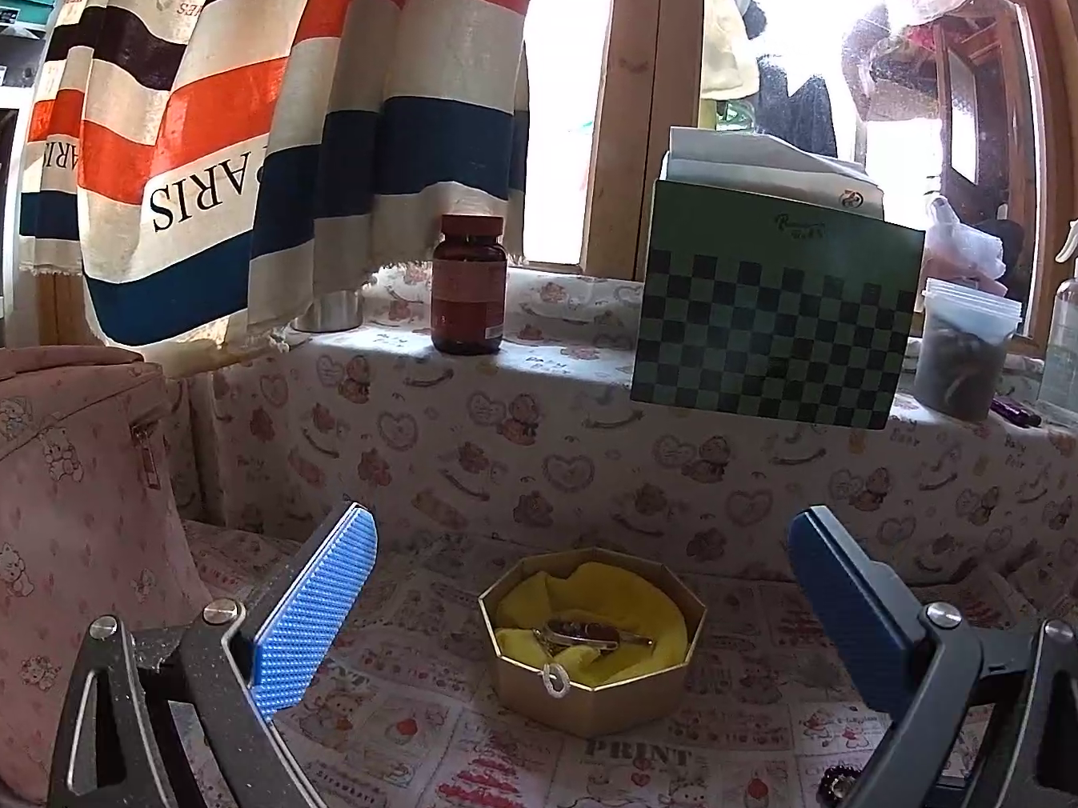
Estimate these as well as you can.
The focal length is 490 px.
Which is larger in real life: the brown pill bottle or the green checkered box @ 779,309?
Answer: green checkered box
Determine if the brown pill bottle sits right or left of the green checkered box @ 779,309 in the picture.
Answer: left
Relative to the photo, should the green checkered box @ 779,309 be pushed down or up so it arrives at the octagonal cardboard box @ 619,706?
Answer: down
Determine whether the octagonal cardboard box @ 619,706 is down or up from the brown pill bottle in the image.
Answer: down
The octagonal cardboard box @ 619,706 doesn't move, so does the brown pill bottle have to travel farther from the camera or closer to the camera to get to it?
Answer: closer
